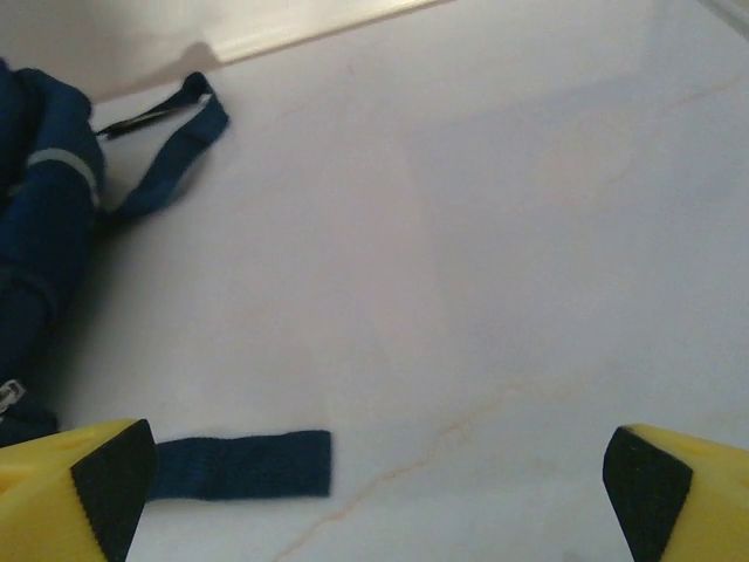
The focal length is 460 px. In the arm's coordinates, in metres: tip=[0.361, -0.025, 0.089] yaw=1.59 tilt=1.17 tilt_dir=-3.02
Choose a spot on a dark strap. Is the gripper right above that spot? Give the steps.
Dark strap: pixel (201, 131)
Spot straight below the gripper: (432, 527)
Error right in the image ≈ -0.151 m
Error up in the image ≈ 0.267 m
Image right, in the arm's axes = (cos(yaw), sin(yaw)) = (cos(1.59), sin(1.59)) = (-0.019, 1.000)
Image up, in the arm's axes = (-sin(yaw), cos(yaw)) = (-1.000, -0.019)
Move = error right * image right + error up * image up = -0.151 * (-0.019, 1.000) + 0.267 * (-1.000, -0.019) = (-0.264, -0.156) m
Target = tip + move = (0.361, -0.025) + (-0.264, -0.156) = (0.097, -0.181) m
Length of the move = sqrt((-0.264)^2 + (-0.156)^2) = 0.307 m
Lined up (within 0.02 m)? 0.307 >= 0.02, so no
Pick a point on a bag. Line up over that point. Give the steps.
Bag: pixel (53, 182)
Spot straight below the gripper: (432, 527)
Error right in the image ≈ -0.180 m
Error up in the image ≈ 0.157 m
Image right, in the arm's axes = (cos(yaw), sin(yaw)) = (cos(1.59), sin(1.59)) = (-0.019, 1.000)
Image up, in the arm's axes = (-sin(yaw), cos(yaw)) = (-1.000, -0.019)
Move = error right * image right + error up * image up = -0.180 * (-0.019, 1.000) + 0.157 * (-1.000, -0.019) = (-0.154, -0.183) m
Target = tip + move = (0.361, -0.025) + (-0.154, -0.183) = (0.207, -0.208) m
Length of the move = sqrt((-0.154)^2 + (-0.183)^2) = 0.239 m
Lined up to begin with (within 0.02 m)? 0.239 >= 0.02, so no
